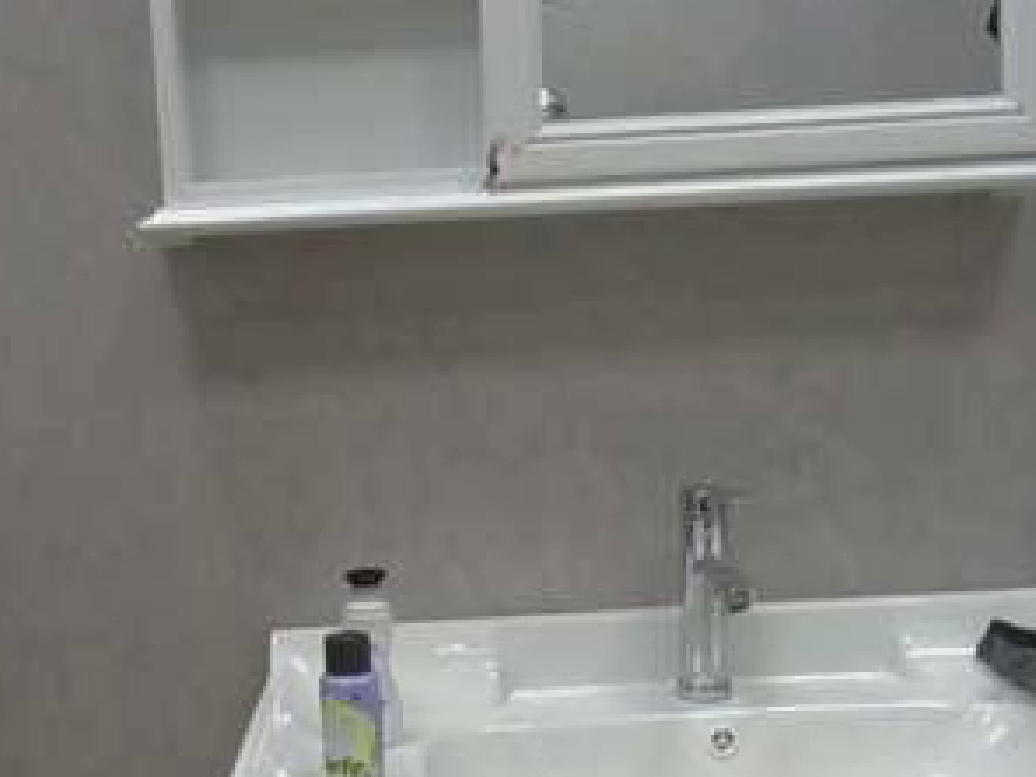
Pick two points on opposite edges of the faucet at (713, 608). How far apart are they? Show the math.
Real size ~ 19.4 cm
Edge pixels: (712, 702), (716, 488)
Size in the image = sqrt((716 - 712)**2 + (702 - 488)**2) = 214 px
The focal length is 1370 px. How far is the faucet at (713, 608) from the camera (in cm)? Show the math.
Depth = focal length * real size / size in the image = 1370 * 19.4 / 214 = 124.2 cm
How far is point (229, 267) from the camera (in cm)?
125.1
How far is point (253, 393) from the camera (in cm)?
126.9
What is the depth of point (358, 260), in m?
1.248
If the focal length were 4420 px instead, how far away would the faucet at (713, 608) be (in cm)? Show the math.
Depth = focal length * real size / size in the image = 4420 * 19.4 / 214 = 400.7 cm
